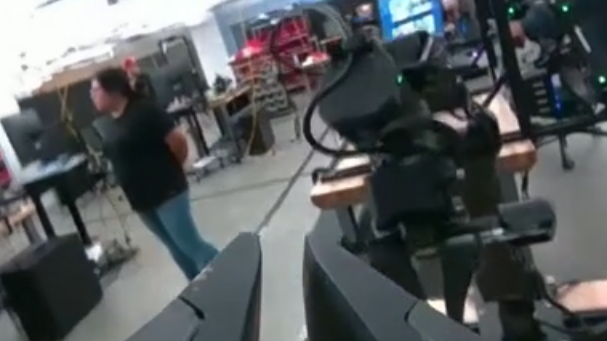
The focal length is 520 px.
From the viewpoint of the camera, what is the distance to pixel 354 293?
0.259 feet

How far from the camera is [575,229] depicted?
308.2 centimetres

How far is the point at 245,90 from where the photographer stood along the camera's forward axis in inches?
252.26

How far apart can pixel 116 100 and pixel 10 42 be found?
123.69 inches

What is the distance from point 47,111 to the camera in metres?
4.799

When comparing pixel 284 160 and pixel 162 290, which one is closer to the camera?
pixel 162 290

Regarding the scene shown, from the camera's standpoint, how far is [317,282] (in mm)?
91

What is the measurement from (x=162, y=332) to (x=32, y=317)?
13.109ft

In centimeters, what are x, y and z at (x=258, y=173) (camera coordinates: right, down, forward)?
(-54.4, 3.7, 612.1)

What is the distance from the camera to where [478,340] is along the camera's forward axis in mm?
65

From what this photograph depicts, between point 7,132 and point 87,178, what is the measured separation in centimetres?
85.0

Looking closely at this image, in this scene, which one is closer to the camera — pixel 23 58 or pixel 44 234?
pixel 44 234

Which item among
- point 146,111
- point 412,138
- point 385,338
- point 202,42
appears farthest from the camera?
point 202,42

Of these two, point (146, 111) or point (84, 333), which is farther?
point (84, 333)

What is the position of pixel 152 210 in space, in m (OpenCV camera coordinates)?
(-0.883, 0.234, 2.957)

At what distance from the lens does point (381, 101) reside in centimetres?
41.7

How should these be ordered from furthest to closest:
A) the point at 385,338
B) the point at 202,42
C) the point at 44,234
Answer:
the point at 202,42 > the point at 44,234 > the point at 385,338

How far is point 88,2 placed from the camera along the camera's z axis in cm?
533.4

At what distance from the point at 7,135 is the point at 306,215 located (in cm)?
287.0

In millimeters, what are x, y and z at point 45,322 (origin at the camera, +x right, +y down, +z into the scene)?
(-1799, 1064, 3427)

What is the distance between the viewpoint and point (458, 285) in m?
0.450

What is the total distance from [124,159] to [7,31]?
10.752 ft

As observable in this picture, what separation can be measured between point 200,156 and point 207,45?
1685 mm
